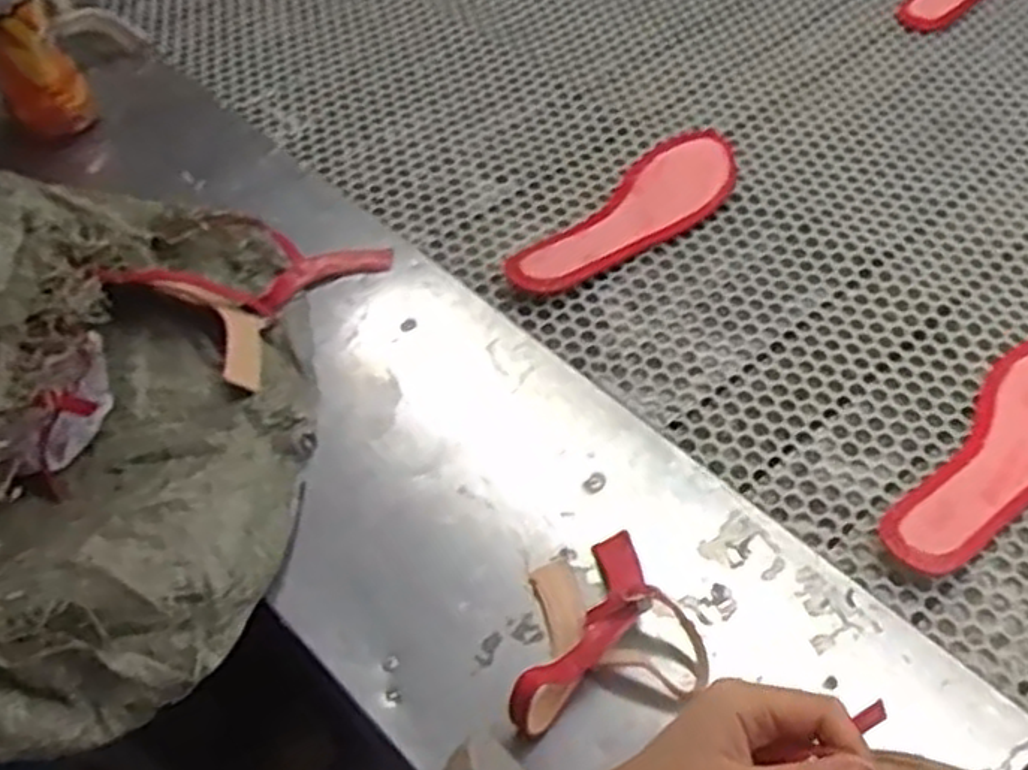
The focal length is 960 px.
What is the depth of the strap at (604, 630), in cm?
51.3
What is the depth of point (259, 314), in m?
0.631
